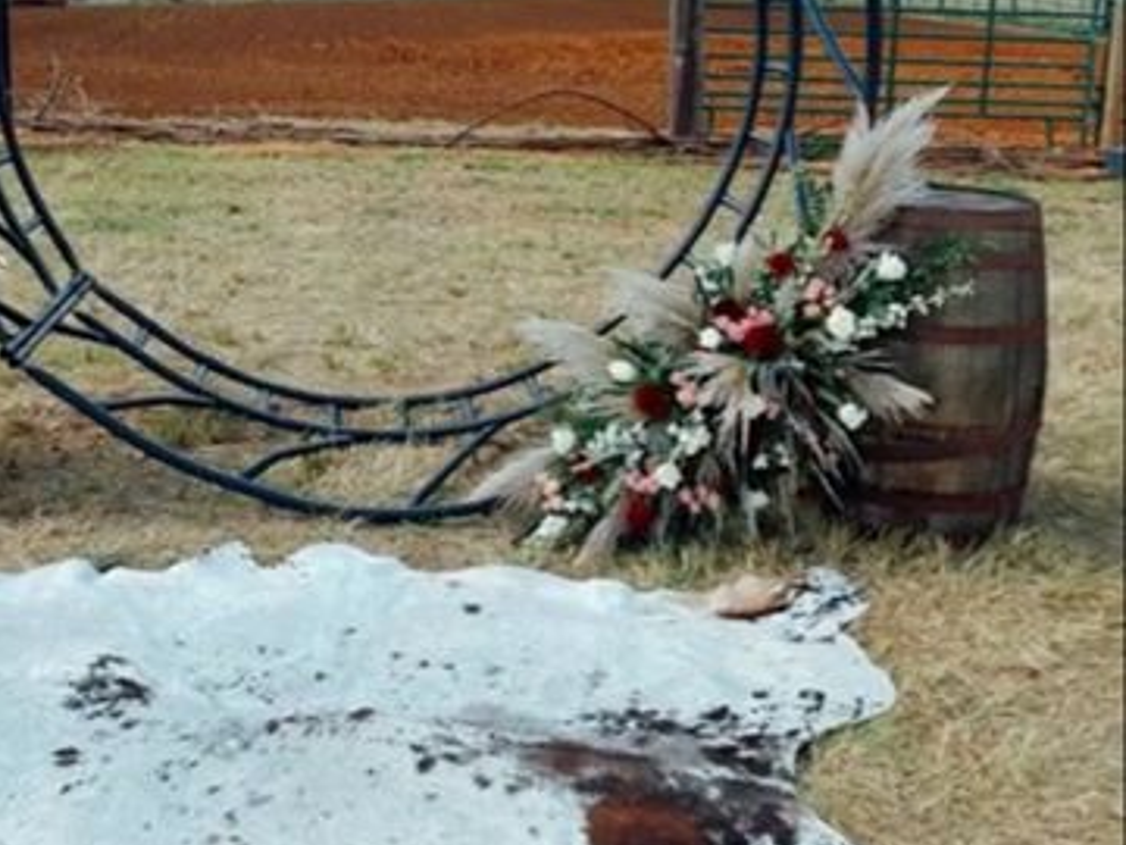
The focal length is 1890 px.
Depth estimate for the flower bouquet on barrel at (739,370), please. Tell me briefly.
Answer: Looks like 4.31 m.
length the flower bouquet on barrel at (739,370) please
Tell me briefly.
Answer: That's around 1.39 m.
